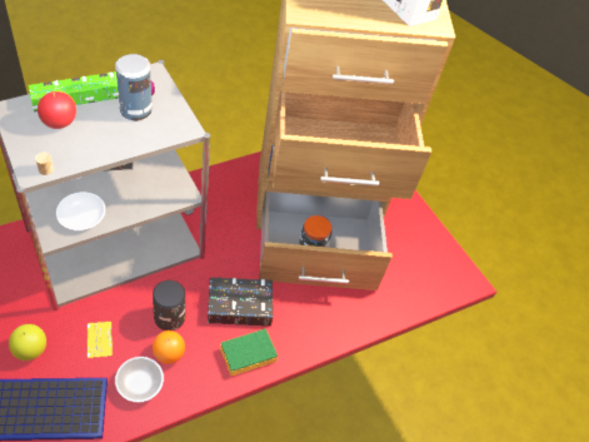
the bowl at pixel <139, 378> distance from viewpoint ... 4.5 ft.
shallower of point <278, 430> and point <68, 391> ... Point <68, 391>.
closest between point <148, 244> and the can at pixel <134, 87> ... The can at pixel <134, 87>.
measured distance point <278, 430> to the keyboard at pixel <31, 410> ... 3.9 ft.
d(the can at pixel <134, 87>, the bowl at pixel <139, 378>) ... 2.1 ft.
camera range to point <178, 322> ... 4.8 ft.
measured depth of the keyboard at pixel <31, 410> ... 4.2 ft.
